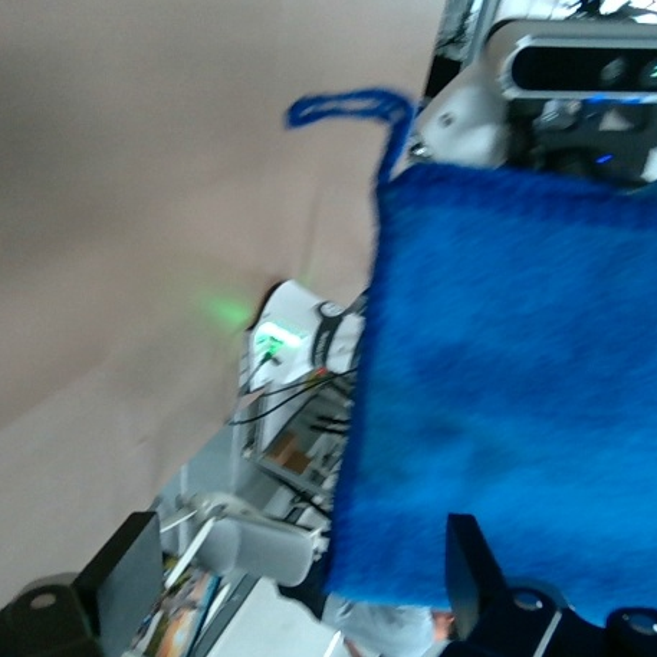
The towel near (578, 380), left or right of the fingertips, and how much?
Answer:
85 mm to the right.
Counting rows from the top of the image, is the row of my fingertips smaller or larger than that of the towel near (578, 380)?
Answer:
Larger.
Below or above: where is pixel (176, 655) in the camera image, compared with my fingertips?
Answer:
Below.
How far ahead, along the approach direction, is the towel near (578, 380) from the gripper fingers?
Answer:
13 mm.
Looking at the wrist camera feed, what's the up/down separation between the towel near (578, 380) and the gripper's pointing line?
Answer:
50 mm up.
